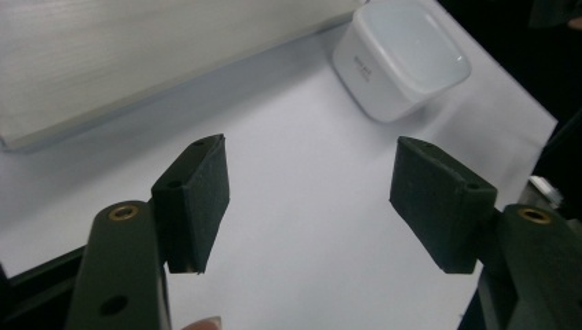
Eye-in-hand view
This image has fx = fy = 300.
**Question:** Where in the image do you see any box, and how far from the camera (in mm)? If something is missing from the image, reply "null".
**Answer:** x=401, y=58, 275 mm

